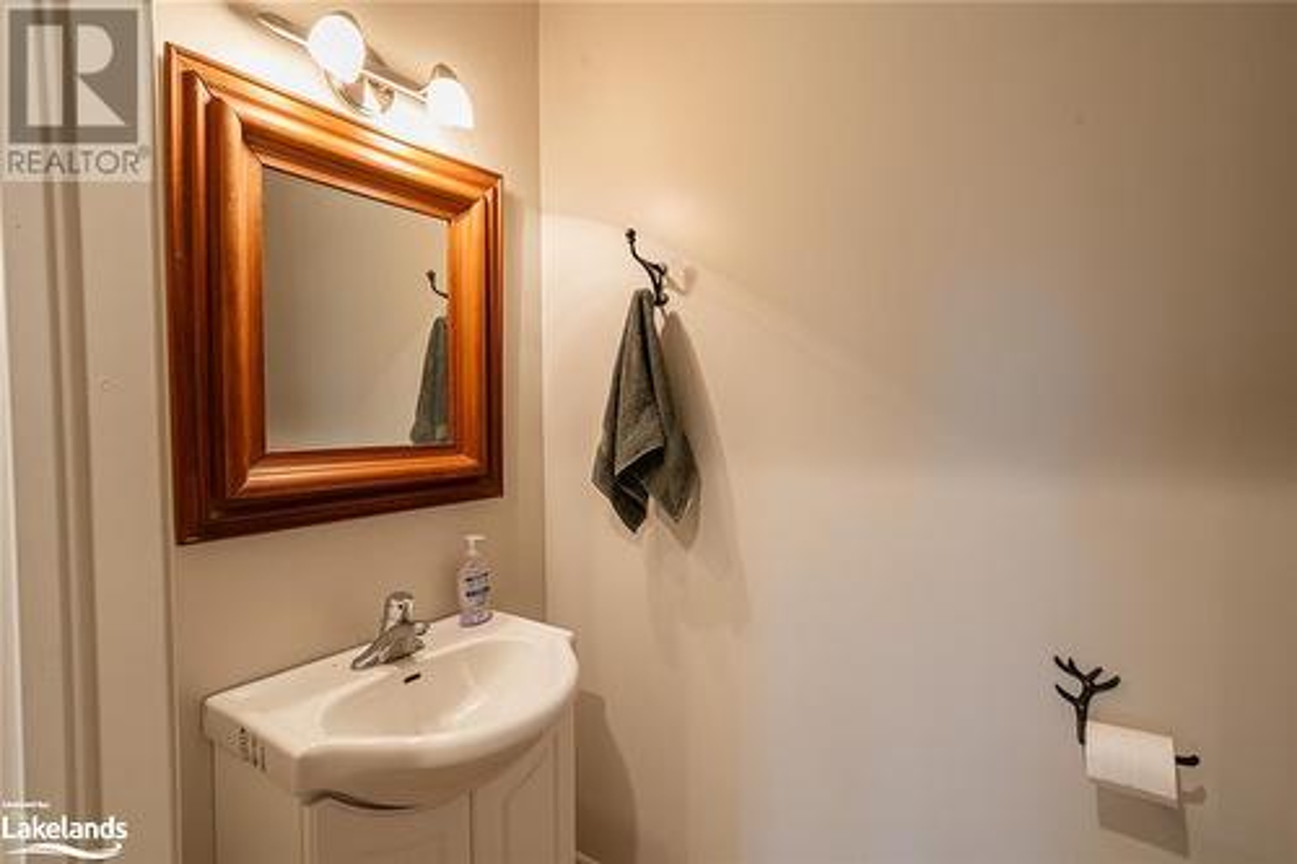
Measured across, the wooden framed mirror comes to 2ft.
